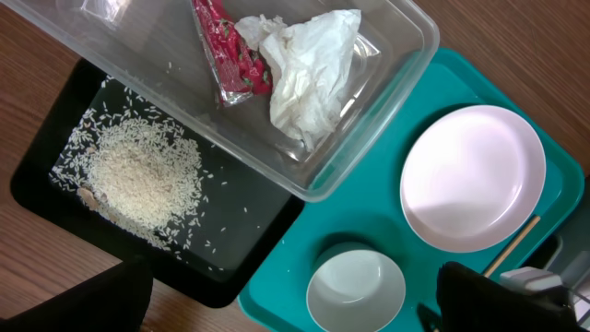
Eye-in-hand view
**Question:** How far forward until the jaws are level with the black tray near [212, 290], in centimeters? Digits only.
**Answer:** 20.4

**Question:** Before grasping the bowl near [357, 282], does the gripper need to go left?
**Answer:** no

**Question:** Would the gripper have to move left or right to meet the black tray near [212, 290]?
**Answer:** left

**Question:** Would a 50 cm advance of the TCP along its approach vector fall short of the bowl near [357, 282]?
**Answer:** no

